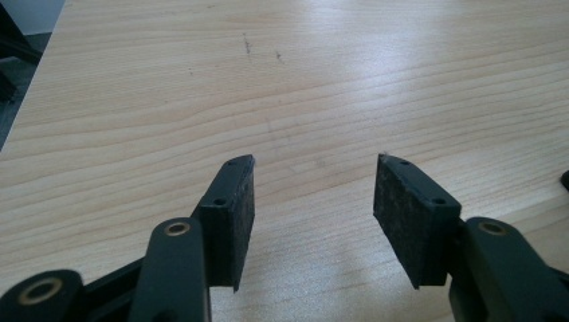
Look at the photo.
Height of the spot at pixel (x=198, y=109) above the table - 0.0 inches
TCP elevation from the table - 1.4 inches
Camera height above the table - 4.9 inches
